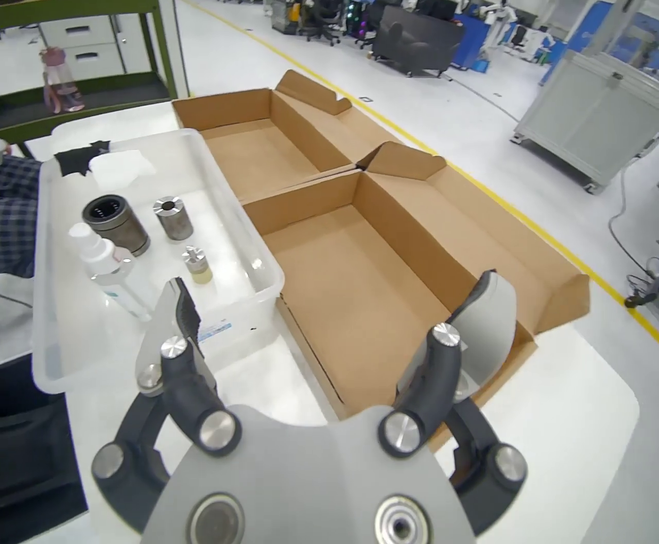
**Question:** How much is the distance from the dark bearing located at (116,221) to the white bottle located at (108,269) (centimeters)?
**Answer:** Straight line: 10.9 cm.

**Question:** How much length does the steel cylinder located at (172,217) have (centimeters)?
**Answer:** Probably 6.2 cm.

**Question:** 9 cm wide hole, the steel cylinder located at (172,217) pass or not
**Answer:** yes

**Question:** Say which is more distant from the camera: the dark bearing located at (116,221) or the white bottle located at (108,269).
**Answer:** That's the dark bearing.

